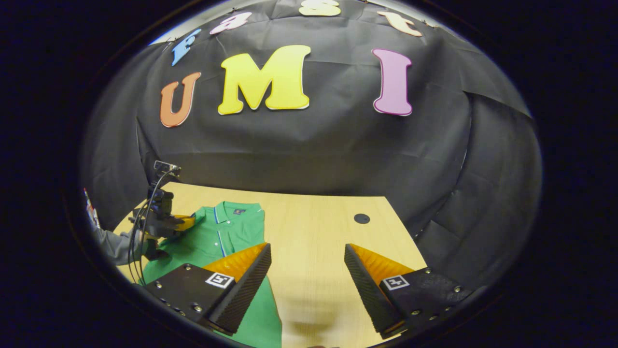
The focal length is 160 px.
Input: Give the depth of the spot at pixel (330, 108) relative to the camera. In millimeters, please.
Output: It's about 447 millimeters away.
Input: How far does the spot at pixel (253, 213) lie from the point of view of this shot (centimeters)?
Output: Around 46.2 centimeters.
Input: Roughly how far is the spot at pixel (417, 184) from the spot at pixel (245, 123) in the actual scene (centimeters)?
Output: It's about 73.9 centimeters.
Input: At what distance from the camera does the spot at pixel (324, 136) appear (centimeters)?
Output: About 49.1 centimeters.
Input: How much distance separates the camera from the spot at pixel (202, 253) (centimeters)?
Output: I'd estimate 28.7 centimeters.
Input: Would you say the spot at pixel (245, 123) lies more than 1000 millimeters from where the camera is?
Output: No.
